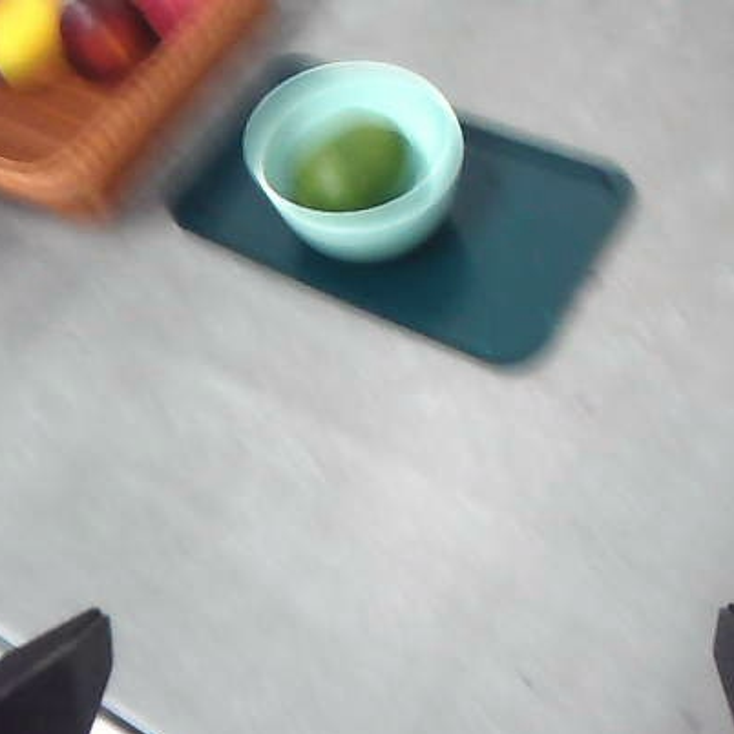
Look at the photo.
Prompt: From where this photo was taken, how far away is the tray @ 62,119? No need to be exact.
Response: 577 millimeters or so.

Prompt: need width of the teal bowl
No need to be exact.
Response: Looks like 122 millimeters.

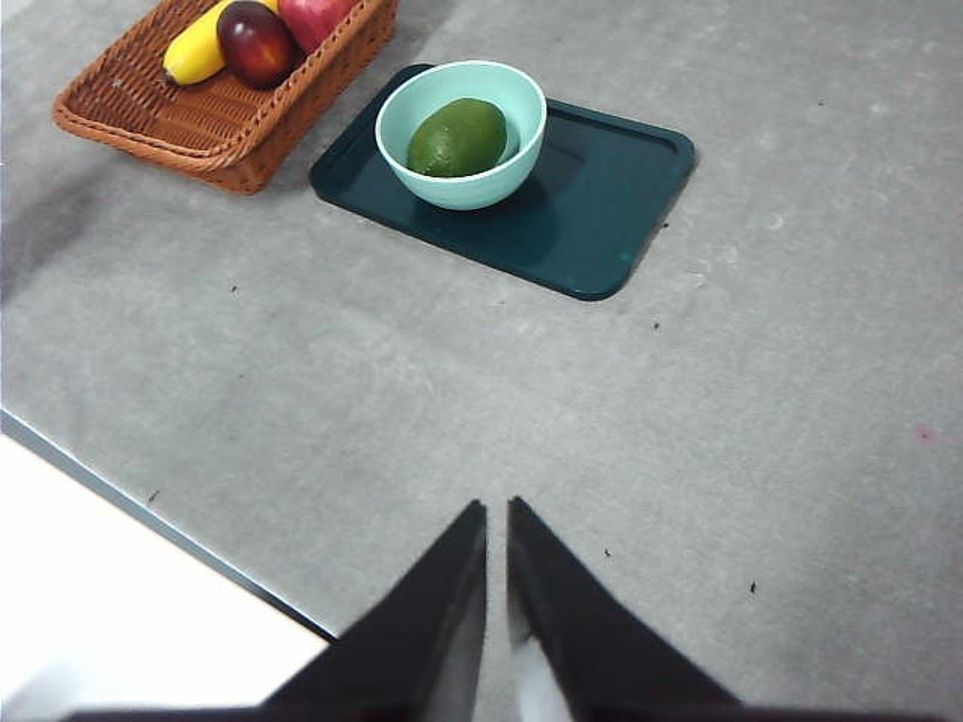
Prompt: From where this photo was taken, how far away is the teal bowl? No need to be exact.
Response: 499 millimeters or so.

